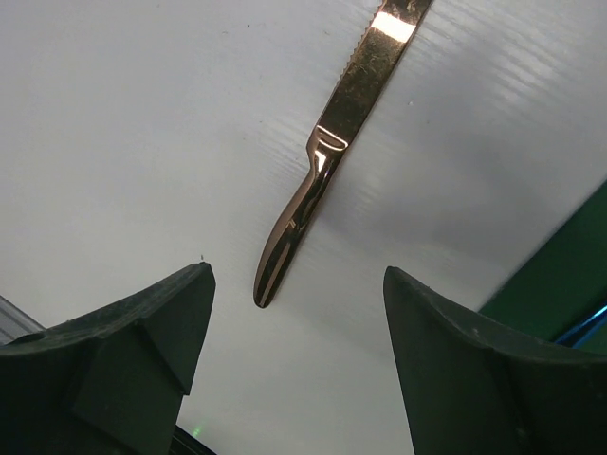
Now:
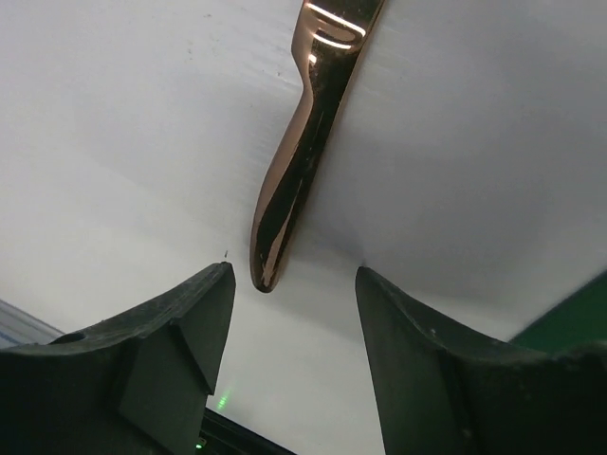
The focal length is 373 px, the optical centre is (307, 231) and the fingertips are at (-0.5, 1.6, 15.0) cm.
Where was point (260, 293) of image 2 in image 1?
[259, 308]
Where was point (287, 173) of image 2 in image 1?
[292, 218]
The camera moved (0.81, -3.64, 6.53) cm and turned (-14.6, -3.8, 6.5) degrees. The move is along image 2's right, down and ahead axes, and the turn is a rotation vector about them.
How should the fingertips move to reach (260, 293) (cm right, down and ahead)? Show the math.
In image 1: (259, 308)
Lens distortion: small
Without the rotation = (259, 308) rotated by (14.6, 3.8, -6.5) degrees = (288, 215)
Shift in y = 215 - 293 = -78 px
Pixels from centre = 215 - 231 = -16 px
Depth = (focal length · move down - pixels from centre · move ahead) / shift = (373 · (-3.64) - (-16) · 6.53) / (-78) = (-1357.72 - (-104.48)) / (-78) = -1253.24 / (-78) = 16.1 cm
Right of the camera = (x - centre x) · depth / focal length = (260 - 307) · 16.1 / 373 = -2.0 cm
Down from the camera = (y - centre y) · depth / focal length = (293 - 231) · 16.1 / 373 = 2.7 cm
Offset = (right, down, depth) - fingertips = (-2.0, 2.7, 16.1) - (-0.5, 1.6, 15.0) = (-1.5, 1.1, 1.1) cm
Would the fingertips close on that exact spot? maybe
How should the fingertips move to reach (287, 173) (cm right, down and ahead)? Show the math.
In image 1: (292, 218)
Lens distortion: small
Without the rotation = (292, 218) rotated by (14.6, 3.8, -6.5) degrees = (310, 121)
Shift in y = 121 - 173 = -52 px
Pixels from centre = 121 - 231 = -110 px
Depth = (focal length · move down - pixels from centre · move ahead) / shift = (373 · (-3.64) - (-110) · 6.53) / (-52) = (-1357.72 - (-718.3)) / (-52) = -639.42 / (-52) = 12.3 cm
Right of the camera = (x - centre x) · depth / focal length = (287 - 307) · 12.3 / 373 = -0.7 cm
Down from the camera = (y - centre y) · depth / focal length = (173 - 231) · 12.3 / 373 = -1.9 cm
Offset = (right, down, depth) - fingertips = (-0.7, -1.9, 12.3) - (-0.5, 1.6, 15.0) = (-0.2, -3.5, -2.7) cm
Would the fingertips close on that exact spot? no
